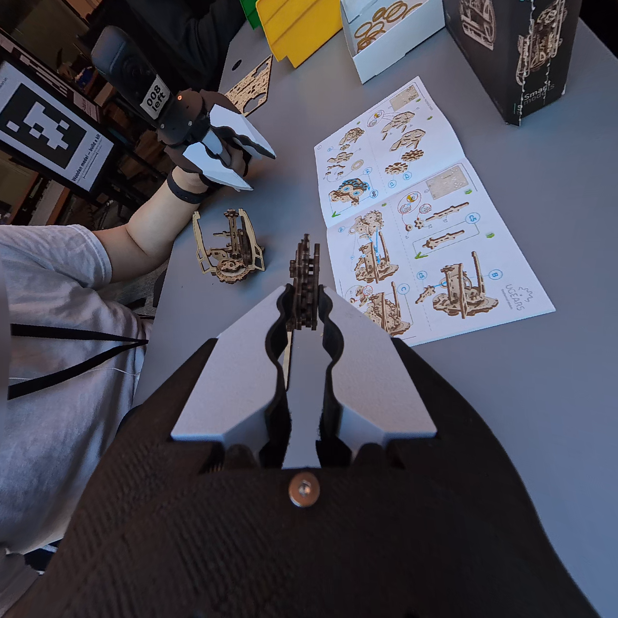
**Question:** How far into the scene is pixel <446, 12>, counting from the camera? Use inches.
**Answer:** 11.0

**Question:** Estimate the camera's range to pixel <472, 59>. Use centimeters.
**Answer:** 24.9

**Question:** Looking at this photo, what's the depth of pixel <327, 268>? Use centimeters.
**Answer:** 27.5

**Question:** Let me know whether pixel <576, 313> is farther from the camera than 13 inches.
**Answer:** no

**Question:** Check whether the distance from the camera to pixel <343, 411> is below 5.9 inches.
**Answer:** yes

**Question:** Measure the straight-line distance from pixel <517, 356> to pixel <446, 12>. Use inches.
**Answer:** 14.6

